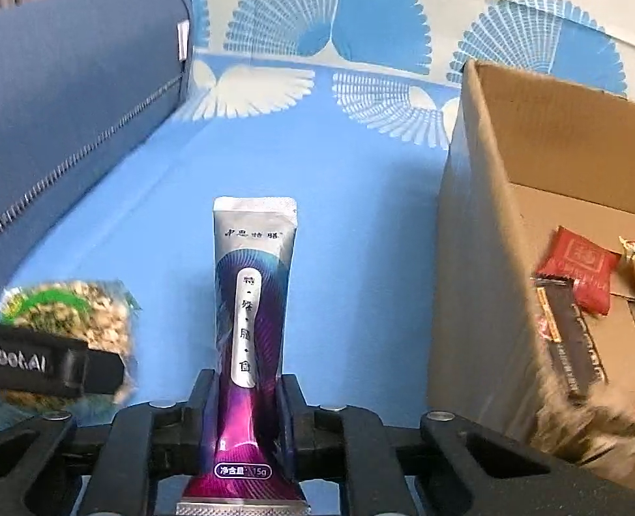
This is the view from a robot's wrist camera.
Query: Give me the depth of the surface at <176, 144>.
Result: 486 millimetres
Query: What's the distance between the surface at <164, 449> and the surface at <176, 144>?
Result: 444 millimetres
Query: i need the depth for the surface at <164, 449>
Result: 88 millimetres
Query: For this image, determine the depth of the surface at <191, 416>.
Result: 98 millimetres
